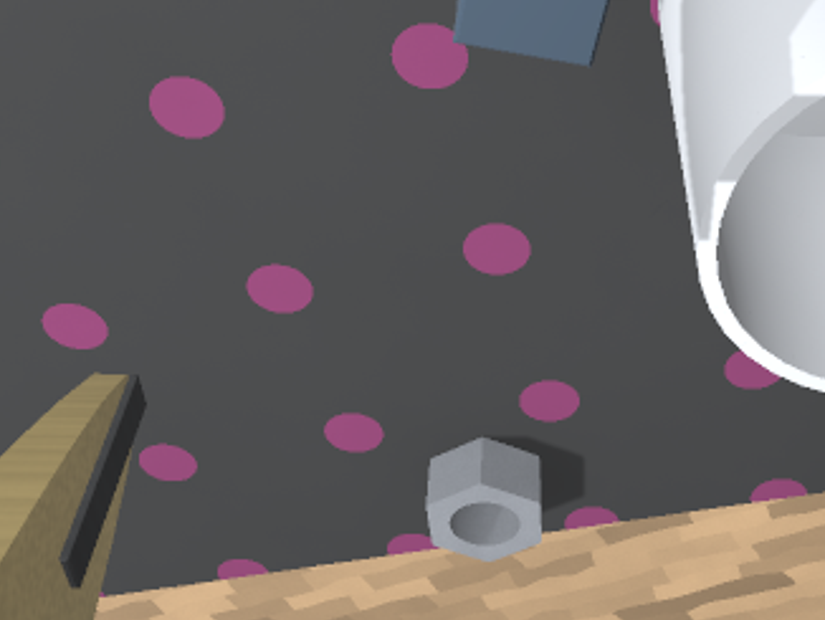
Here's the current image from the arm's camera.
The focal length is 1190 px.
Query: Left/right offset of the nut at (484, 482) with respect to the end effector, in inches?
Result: left 0.6 inches
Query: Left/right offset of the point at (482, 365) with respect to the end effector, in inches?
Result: left 0.7 inches
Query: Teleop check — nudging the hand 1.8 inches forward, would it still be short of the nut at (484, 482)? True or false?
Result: true
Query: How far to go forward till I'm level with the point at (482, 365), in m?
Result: around 0.125 meters
